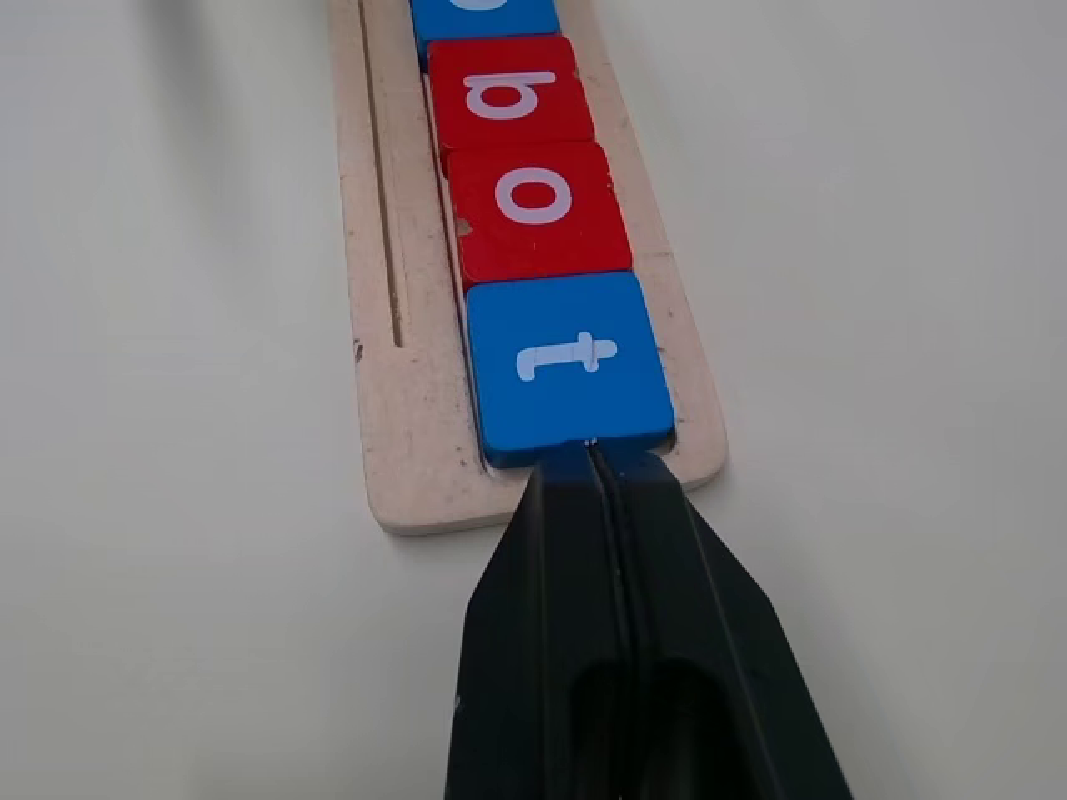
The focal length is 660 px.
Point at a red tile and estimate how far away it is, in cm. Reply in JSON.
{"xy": [509, 90], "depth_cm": 13.1}
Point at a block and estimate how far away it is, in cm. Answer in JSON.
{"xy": [564, 357], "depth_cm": 10.7}
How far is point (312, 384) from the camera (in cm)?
11.5
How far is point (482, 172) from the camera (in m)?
0.122
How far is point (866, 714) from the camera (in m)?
0.102
